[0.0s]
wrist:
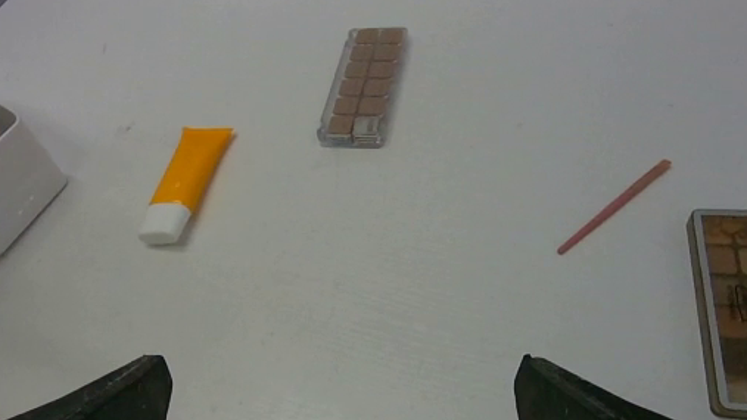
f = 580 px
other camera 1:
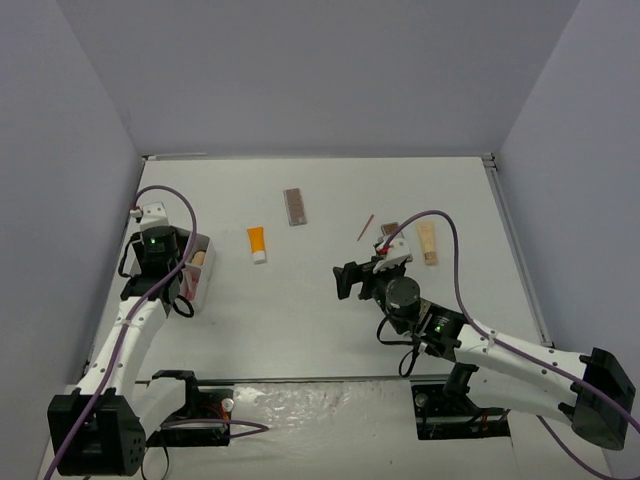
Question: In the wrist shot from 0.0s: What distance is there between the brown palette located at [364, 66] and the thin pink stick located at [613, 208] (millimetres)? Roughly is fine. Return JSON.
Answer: {"result_mm": 227}

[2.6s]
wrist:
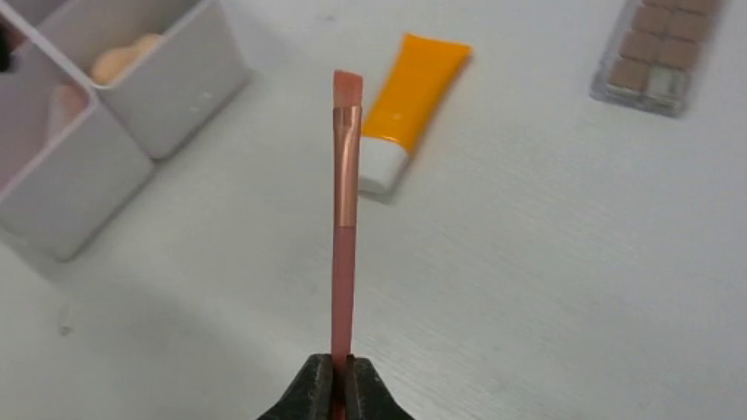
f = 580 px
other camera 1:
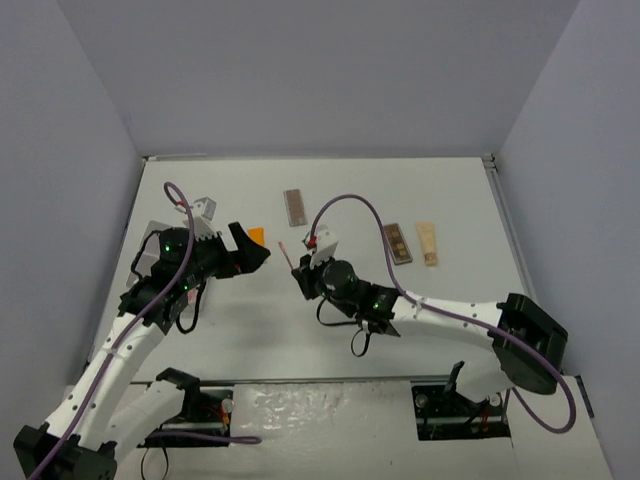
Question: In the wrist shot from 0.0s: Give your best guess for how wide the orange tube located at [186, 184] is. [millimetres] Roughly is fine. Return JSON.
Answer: {"result_mm": 35}

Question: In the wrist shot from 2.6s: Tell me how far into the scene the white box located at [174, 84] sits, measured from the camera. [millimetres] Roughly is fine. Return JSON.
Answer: {"result_mm": 354}

